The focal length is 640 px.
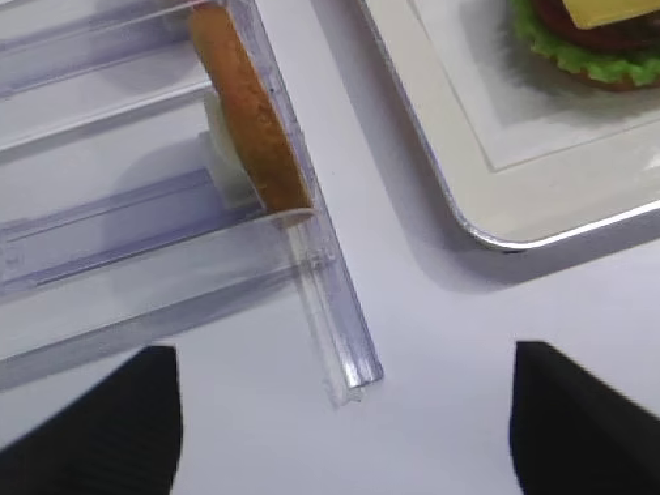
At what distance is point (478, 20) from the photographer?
0.36 m

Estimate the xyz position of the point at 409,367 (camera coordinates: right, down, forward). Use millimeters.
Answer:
(36, 54, 287)

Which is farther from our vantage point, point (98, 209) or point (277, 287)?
point (98, 209)

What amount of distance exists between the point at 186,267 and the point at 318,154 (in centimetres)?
8.9

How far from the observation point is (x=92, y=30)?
38.2 centimetres

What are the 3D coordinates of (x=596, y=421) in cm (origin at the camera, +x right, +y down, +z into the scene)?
(3.6, 2.3, 8.6)

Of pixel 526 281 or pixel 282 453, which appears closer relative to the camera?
pixel 282 453

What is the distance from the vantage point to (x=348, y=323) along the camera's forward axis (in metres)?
0.30

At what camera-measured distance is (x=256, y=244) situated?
12.51 inches

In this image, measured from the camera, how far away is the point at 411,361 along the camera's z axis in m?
0.29

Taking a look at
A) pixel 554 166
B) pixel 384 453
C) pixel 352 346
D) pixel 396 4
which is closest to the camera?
pixel 384 453

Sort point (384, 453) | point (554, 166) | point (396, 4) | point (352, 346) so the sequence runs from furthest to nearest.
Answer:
point (396, 4) > point (554, 166) > point (352, 346) > point (384, 453)

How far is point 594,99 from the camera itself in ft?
1.08

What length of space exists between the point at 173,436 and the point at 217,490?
17.1 cm

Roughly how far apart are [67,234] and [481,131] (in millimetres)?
218

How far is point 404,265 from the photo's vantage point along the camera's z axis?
0.31 meters

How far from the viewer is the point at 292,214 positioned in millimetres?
263

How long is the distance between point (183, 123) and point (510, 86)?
17.7 cm

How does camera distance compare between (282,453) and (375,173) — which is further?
(375,173)

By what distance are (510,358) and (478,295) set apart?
1.25 inches

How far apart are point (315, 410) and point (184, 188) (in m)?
0.13

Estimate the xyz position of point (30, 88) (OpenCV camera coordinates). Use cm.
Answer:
(-17.0, -9.1, 36.9)

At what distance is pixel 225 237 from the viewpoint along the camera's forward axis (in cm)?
32.1
